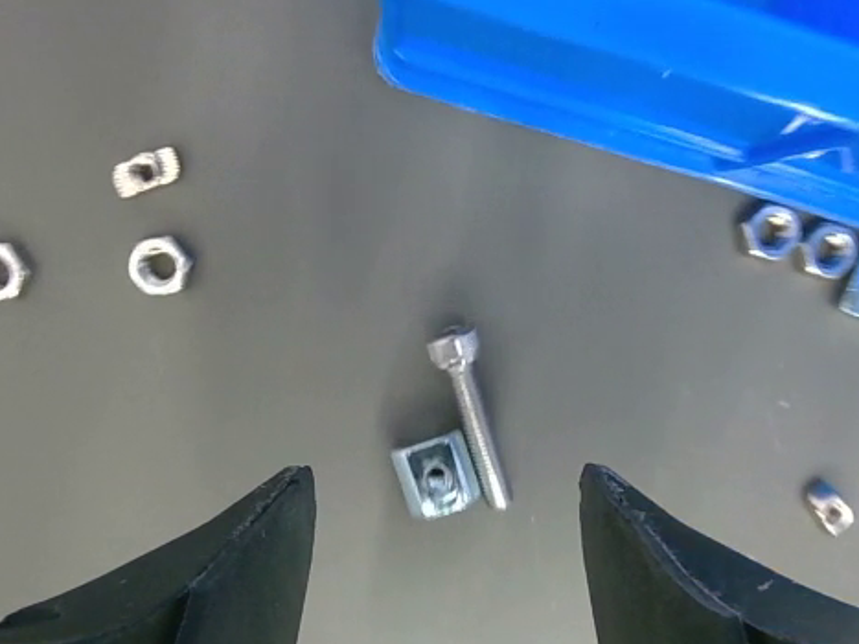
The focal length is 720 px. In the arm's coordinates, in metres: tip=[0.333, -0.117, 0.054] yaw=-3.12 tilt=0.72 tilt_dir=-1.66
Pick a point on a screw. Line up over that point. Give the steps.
Screw: pixel (453, 352)
Spot straight below the gripper: (432, 446)
Error right in the picture ≈ 0.005 m
Error up in the picture ≈ 0.024 m
Picture right, in the arm's axes = (cos(yaw), sin(yaw)) = (cos(-3.12), sin(-3.12)) = (-1.000, -0.022)
Picture up, in the arm's axes = (-sin(yaw), cos(yaw)) = (0.022, -1.000)
Move = error right * picture right + error up * picture up = 0.005 * (-1.000, -0.022) + 0.024 * (0.022, -1.000) = (-0.004, -0.024) m
New position = tip + move = (0.333, -0.117) + (-0.004, -0.024) = (0.329, -0.141) m
Distance to move = sqrt((-0.004)^2 + (-0.024)^2) = 0.024 m
Lined up before moving (within 0.02 m)? 0.024 >= 0.02, so no
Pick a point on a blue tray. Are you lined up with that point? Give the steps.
Blue tray: pixel (828, 81)
Spot straight below the gripper: (432, 446)
Error right in the picture ≈ 0.044 m
Error up in the picture ≈ 0.066 m
Picture right, in the arm's axes = (cos(yaw), sin(yaw)) = (cos(-3.12), sin(-3.12)) = (-1.000, -0.022)
Picture up, in the arm's axes = (-sin(yaw), cos(yaw)) = (0.022, -1.000)
Move = error right * picture right + error up * picture up = 0.044 * (-1.000, -0.022) + 0.066 * (0.022, -1.000) = (-0.043, -0.067) m
New position = tip + move = (0.333, -0.117) + (-0.043, -0.067) = (0.290, -0.184) m
Distance to move = sqrt((-0.043)^2 + (-0.067)^2) = 0.080 m
Lined up (within 0.02 m)? 0.080 >= 0.02, so no
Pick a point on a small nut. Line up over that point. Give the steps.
Small nut: pixel (159, 262)
Spot straight below the gripper: (432, 446)
Error right in the picture ≈ -0.066 m
Error up in the picture ≈ 0.046 m
Picture right, in the arm's axes = (cos(yaw), sin(yaw)) = (cos(-3.12), sin(-3.12)) = (-1.000, -0.022)
Picture up, in the arm's axes = (-sin(yaw), cos(yaw)) = (0.022, -1.000)
Move = error right * picture right + error up * picture up = -0.066 * (-1.000, -0.022) + 0.046 * (0.022, -1.000) = (0.067, -0.045) m
New position = tip + move = (0.333, -0.117) + (0.067, -0.045) = (0.400, -0.162) m
Distance to move = sqrt(0.067^2 + (-0.045)^2) = 0.081 m
Lined up before moving (within 0.02 m)? 0.081 >= 0.02, so no
